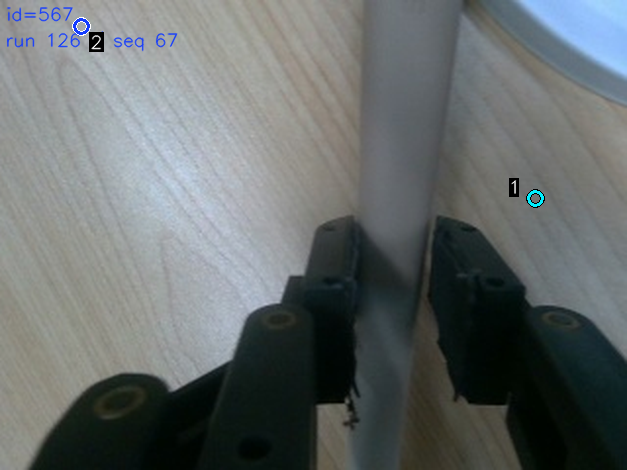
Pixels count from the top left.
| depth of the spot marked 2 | 13 centimetres |
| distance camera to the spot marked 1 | 12 centimetres |
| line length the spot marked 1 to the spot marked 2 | 14 centimetres |
